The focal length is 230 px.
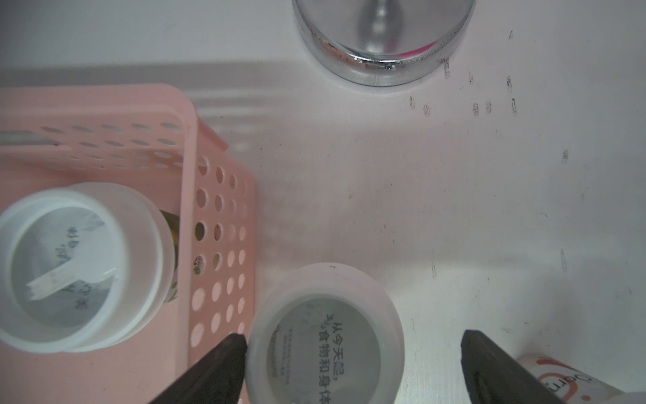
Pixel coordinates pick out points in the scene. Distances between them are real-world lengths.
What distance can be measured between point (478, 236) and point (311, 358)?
0.492ft

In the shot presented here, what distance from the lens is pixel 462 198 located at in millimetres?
179

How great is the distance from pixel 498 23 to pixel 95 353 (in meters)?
0.405

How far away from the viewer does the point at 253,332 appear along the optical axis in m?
0.095

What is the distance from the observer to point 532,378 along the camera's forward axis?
6.5 cm

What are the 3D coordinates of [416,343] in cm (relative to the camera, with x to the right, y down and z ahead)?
(5.9, 9.2, 16.8)

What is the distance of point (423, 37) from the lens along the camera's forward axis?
0.172 m

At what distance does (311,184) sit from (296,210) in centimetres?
2.2

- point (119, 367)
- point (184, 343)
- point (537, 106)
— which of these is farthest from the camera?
point (537, 106)

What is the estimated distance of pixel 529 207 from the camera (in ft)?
0.583

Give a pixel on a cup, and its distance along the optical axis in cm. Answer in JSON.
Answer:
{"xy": [325, 336], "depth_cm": 9.7}

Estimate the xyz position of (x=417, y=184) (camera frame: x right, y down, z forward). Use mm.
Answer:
(65, -19, 181)

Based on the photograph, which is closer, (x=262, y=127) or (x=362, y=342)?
(x=362, y=342)

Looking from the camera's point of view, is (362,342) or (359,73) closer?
(362,342)

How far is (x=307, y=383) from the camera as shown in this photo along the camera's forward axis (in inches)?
3.75

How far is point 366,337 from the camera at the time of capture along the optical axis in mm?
96

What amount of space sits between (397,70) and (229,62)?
0.142m

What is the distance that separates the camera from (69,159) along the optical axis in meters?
0.142
